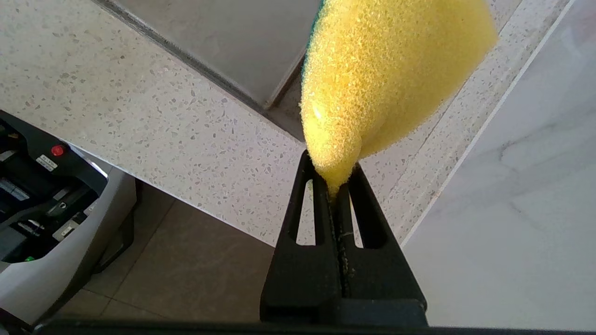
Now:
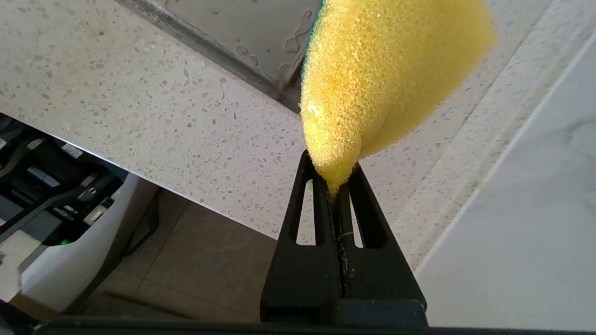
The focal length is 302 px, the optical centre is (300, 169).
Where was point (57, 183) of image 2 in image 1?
[26, 196]
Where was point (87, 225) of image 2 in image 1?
[56, 240]
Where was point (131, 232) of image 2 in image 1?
[103, 248]
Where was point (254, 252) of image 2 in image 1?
[229, 270]
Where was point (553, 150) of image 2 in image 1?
[491, 165]
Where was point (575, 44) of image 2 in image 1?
[504, 83]
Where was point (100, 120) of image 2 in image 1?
[114, 131]
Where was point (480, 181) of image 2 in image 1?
[437, 190]
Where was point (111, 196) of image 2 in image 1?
[84, 211]
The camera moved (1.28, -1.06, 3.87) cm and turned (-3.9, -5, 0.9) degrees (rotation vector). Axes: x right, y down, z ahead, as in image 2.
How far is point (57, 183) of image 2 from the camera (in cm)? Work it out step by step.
In image 1: (26, 196)
Lens distortion: small
With the camera's turn undone = (26, 196) rotated by (3.9, 5, -0.9) degrees = (72, 178)
Shift in x = 72 − 57 = 15 px
Pixels from centre = 72 − 300 = -228 px
Depth = (focal length × move right − pixels from centre × move ahead) / shift = (302 × 1.28 − (-228) × 3.87) / 15 = (386.56 − (-882.36)) / 15 = 1268.92 / 15 = 84.6 cm
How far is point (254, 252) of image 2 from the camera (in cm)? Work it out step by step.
In image 1: (229, 270)
Lens distortion: small
With the camera's turn undone = (229, 270) rotated by (3.9, 5, -0.9) degrees = (259, 247)
Shift in x = 259 − 254 = 5 px, too small to triangulate
Estimated depth ≈ 132.4 cm
